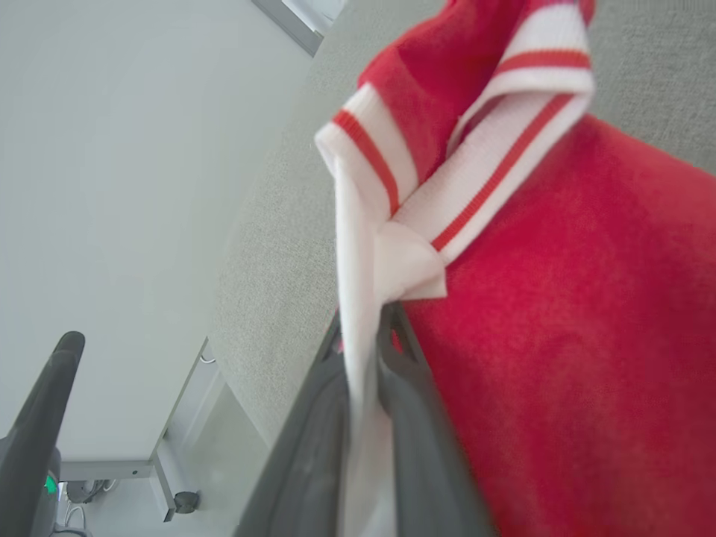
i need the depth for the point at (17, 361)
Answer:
0.616 m
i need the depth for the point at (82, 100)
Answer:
0.564 m
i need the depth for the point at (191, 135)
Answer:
0.677 m
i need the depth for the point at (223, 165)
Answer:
0.721 m
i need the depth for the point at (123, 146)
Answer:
0.616 m
